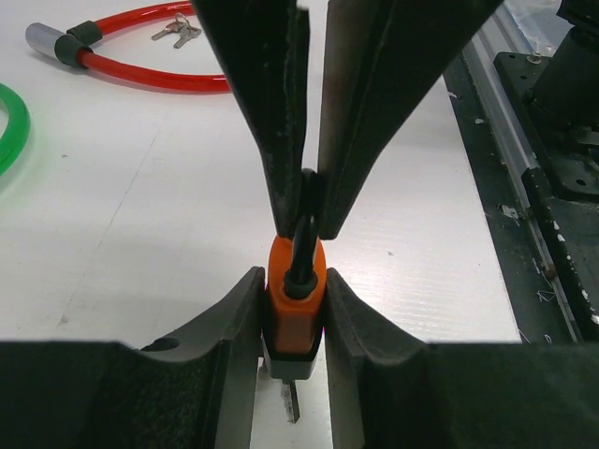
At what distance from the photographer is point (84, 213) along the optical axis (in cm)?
22.2

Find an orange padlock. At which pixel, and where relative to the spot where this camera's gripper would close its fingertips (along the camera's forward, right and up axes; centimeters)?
(285, 313), offset (-3.6, -0.1, -0.7)

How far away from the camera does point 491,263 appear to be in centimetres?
22.1

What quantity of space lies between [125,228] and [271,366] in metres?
0.139

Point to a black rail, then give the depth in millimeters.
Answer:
(529, 187), 272 millimeters

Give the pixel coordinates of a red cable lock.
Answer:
[141,74]

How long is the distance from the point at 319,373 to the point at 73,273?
14.3 centimetres

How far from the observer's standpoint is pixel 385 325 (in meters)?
0.088

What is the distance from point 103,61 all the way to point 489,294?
341 millimetres

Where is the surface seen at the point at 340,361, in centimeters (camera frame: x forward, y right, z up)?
(8.1, 0.9, -2.9)

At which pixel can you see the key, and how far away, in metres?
[292, 401], 0.165 metres

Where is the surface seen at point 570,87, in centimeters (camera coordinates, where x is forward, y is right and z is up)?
(27.5, 20.6, 10.9)

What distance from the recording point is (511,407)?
3.1 centimetres

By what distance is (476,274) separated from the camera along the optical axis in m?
0.216

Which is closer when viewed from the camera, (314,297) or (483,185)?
(314,297)

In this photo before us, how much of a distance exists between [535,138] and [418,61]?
11.39 inches

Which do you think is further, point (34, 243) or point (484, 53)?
point (484, 53)

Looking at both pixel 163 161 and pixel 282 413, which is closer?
pixel 282 413

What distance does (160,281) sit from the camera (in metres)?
0.198

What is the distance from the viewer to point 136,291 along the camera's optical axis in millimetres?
193

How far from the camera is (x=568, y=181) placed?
257 millimetres
